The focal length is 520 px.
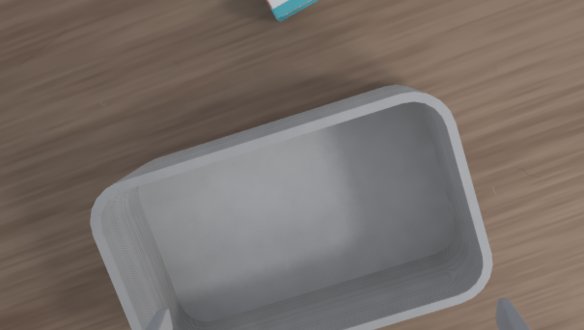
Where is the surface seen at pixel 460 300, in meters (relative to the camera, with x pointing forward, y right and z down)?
(0.284, 0.093, 0.075)

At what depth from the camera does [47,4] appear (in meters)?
0.32

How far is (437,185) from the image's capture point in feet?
1.09

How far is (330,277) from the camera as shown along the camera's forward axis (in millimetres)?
349

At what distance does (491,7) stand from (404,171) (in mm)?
115

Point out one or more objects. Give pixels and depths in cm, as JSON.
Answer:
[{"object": "bin", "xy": [296, 232], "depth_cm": 34.3}]

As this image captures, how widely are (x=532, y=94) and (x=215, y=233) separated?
22.3 cm

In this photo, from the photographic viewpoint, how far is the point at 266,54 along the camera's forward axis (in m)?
0.32

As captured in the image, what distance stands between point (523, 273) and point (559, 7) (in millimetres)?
176

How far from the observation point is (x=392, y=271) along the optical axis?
1.111ft

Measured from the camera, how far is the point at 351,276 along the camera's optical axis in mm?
348

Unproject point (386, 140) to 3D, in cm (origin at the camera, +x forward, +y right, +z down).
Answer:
(32.8, 6.0, -1.6)

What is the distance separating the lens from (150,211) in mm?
345

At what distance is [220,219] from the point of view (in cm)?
34.4
